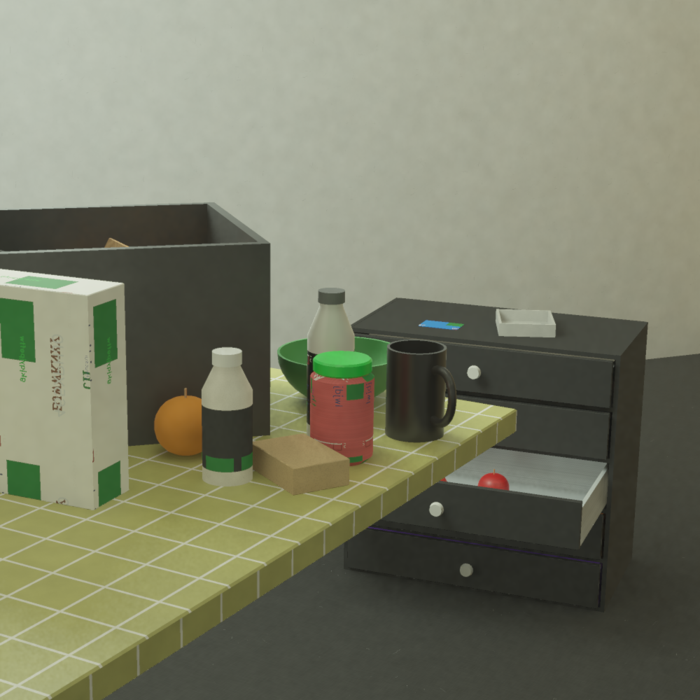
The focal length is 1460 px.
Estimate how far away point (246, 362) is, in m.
1.618
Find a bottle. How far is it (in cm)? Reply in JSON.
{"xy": [227, 421], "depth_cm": 146.4}
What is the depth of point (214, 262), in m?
1.579
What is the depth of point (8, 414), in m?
1.426
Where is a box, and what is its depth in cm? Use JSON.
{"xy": [300, 464], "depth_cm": 146.3}
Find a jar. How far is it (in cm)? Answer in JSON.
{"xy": [343, 404], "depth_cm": 152.3}
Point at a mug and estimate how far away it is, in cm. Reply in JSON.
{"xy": [418, 391], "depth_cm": 161.5}
